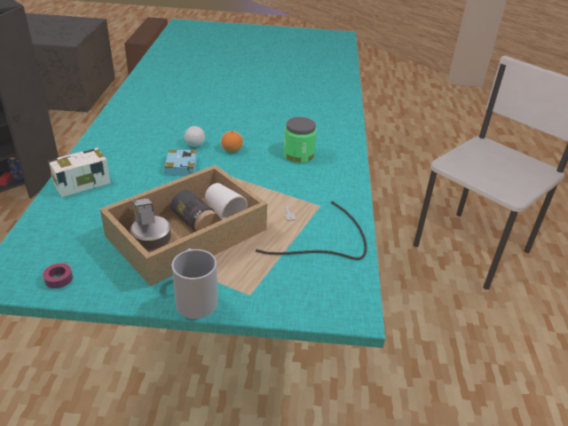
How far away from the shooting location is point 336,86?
1923 mm

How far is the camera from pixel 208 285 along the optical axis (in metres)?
0.997

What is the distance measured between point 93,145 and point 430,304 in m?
1.524

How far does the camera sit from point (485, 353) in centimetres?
213.4

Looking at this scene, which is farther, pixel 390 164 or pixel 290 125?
pixel 390 164

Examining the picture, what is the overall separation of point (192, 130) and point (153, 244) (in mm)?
450

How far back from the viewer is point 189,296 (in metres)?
1.000

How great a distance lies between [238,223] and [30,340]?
1.334m

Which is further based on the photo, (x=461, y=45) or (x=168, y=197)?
(x=461, y=45)

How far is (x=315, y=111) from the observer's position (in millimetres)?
1760

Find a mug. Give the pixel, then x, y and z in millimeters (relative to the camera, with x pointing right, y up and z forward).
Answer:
(195,290), at (-160, -141, 991)

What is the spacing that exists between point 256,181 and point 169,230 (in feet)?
1.036

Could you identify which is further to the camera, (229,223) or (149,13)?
(149,13)

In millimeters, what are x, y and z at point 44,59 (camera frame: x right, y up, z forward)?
(-1480, 947, 3386)

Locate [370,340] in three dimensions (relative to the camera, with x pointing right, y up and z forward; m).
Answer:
(0.162, -0.238, 1.024)

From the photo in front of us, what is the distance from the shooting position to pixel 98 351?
6.755 ft

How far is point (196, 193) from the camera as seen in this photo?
4.333 ft

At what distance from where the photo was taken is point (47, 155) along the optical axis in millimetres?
2858

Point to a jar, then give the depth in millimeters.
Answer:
[193,210], 1204 millimeters
